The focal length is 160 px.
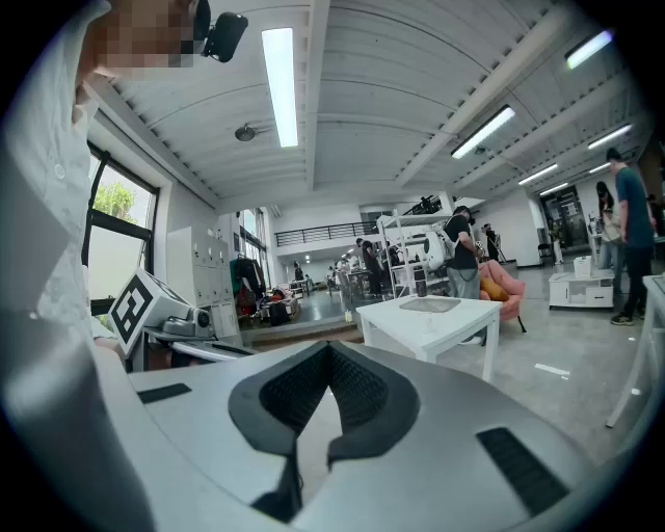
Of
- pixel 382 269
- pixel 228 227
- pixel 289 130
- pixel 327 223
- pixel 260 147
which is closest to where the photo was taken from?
pixel 289 130

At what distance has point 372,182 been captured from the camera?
10.224 feet

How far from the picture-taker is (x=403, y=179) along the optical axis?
2888 millimetres

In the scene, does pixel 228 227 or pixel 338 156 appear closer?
pixel 338 156

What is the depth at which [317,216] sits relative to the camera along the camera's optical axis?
5500mm

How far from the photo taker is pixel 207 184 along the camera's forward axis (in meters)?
2.14

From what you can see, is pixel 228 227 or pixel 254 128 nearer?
pixel 254 128

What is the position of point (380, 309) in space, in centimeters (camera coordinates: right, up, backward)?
(37.2, -34.3, -111.2)

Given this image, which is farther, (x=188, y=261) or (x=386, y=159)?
(x=386, y=159)

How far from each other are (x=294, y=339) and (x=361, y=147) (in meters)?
3.26

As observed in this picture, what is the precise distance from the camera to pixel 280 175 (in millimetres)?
2493

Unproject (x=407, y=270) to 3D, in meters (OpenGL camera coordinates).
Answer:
(1.299, -0.127, -2.486)

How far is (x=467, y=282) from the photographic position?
135.3cm

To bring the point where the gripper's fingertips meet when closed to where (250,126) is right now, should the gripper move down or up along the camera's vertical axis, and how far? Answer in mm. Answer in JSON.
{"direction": "up", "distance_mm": 1658}

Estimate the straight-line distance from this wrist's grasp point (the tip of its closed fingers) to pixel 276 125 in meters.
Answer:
1.81

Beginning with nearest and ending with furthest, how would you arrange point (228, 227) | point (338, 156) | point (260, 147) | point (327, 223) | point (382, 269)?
point (260, 147) → point (338, 156) → point (228, 227) → point (382, 269) → point (327, 223)

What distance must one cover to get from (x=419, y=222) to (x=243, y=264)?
3.85 m

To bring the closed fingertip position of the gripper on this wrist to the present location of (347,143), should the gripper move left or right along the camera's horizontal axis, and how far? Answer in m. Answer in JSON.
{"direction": "right", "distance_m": 0.258}

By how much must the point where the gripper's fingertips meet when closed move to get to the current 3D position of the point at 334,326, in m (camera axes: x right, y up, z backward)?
(0.065, -1.058, -2.515)

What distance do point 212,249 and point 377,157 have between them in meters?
2.99

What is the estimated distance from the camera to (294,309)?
11.519 ft

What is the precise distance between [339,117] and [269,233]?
433.5 cm

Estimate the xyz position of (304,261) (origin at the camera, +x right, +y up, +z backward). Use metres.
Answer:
(-0.929, 0.066, -5.603)

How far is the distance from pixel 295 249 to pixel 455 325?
5139mm

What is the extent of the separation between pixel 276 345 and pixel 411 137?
12.929 feet

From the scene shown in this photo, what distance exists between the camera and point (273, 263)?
519.6 cm

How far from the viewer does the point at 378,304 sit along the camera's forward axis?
1251mm
